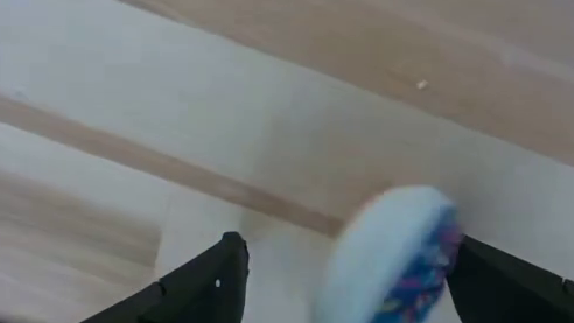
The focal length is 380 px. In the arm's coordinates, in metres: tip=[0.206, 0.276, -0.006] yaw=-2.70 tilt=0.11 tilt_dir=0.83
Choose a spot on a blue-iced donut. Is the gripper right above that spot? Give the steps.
Blue-iced donut: pixel (390, 279)
Going straight down, the gripper lands at: (346, 247)
Error right in the picture: about 0.012 m
Error up in the picture: about 0.001 m
Picture right, in the arm's axes = (cos(yaw), sin(yaw)) = (cos(-2.70), sin(-2.70)) = (-0.904, -0.427)
Picture up, in the arm's axes = (-sin(yaw), cos(yaw)) = (0.427, -0.904)
Move = error right * picture right + error up * picture up = 0.012 * (-0.904, -0.427) + 0.001 * (0.427, -0.904) = (-0.010, -0.006) m
Target = tip + move = (0.206, 0.276) + (-0.010, -0.006) = (0.196, 0.270) m
Length of the move = sqrt((-0.010)^2 + (-0.006)^2) = 0.012 m
Lined up (within 0.02 m)? 0.012 < 0.02, so yes
